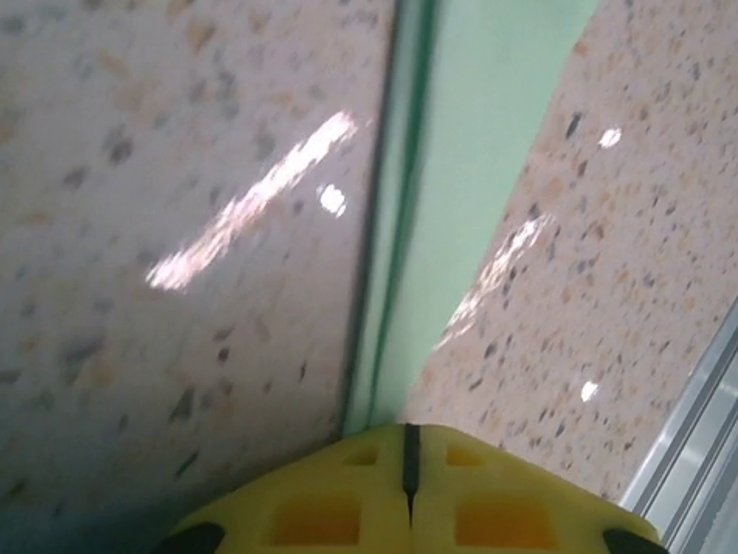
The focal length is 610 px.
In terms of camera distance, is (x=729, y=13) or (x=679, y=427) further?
(x=679, y=427)

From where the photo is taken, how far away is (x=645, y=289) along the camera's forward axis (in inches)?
5.46

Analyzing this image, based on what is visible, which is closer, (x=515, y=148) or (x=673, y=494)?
(x=515, y=148)

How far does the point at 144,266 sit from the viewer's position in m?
0.065

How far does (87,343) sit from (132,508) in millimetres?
21

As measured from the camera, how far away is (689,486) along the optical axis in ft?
0.612

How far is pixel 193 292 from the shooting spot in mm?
69

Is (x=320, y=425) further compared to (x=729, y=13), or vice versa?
(x=729, y=13)

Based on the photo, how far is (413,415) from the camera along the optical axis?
0.098 m

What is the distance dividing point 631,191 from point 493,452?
0.237 ft

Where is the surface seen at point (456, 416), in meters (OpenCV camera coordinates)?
(0.015, 0.024, 0.105)

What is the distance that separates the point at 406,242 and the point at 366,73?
0.078ft

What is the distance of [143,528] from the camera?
7.3cm

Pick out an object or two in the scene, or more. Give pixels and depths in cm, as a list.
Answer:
- pale green paper (512, 53): 9.0 cm

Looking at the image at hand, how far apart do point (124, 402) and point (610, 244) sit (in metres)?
0.097

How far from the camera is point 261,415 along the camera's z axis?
7.9 centimetres

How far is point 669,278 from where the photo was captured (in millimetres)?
145

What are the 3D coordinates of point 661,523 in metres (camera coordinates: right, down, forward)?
(0.086, 0.073, 0.177)
